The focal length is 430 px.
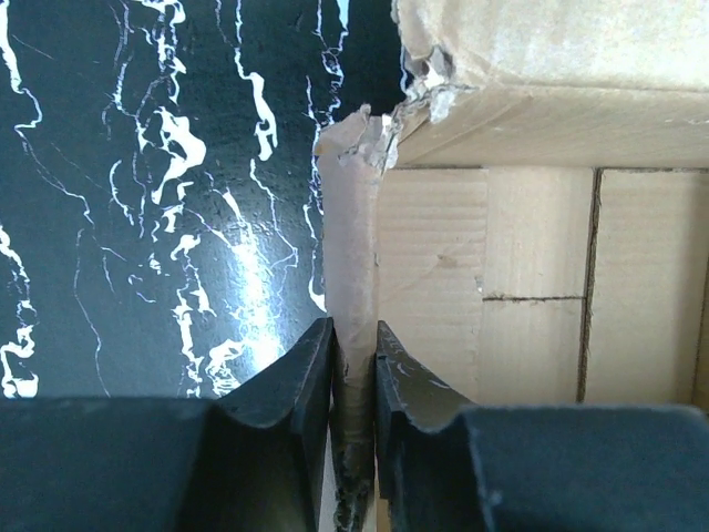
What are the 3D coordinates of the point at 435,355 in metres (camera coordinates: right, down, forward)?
(0.055, 0.059, 0.299)

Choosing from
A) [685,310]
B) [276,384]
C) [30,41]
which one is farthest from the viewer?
[685,310]

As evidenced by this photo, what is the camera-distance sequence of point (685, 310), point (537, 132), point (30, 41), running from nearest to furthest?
point (537, 132) → point (30, 41) → point (685, 310)

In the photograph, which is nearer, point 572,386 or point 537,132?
point 537,132

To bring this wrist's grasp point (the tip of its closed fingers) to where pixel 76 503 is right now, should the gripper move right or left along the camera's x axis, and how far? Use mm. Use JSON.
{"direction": "left", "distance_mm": 17}

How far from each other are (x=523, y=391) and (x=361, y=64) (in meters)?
0.248

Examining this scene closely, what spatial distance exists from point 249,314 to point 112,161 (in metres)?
0.129

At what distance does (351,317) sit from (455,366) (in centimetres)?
21.4

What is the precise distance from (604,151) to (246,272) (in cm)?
21.7

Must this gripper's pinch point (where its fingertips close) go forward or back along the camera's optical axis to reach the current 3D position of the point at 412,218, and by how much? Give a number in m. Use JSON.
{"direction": "forward", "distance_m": 0.129}

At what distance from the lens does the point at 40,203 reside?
26.9 cm

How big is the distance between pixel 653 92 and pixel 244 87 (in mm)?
225

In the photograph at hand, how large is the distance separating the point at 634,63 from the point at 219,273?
0.248m

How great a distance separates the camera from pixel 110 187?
27.0 centimetres

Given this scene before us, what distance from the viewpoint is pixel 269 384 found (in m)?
0.087

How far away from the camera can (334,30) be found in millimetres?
262

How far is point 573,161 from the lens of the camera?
0.819 feet

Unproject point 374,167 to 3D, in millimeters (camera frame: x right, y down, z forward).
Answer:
(4, -24, 100)

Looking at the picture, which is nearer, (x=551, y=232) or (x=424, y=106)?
(x=424, y=106)

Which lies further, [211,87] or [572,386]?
[572,386]

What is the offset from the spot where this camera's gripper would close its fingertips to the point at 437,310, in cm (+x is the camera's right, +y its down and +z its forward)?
(5.6, 0.8, 14.2)

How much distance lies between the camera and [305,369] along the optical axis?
3.74 inches

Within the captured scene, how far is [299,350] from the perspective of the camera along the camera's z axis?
10.8 centimetres

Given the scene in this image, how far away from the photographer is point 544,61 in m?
0.095

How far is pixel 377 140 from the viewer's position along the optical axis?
99mm

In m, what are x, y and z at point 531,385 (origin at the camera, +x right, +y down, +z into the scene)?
(0.126, 0.083, 0.308)

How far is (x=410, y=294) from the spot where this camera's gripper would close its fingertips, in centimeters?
14.4
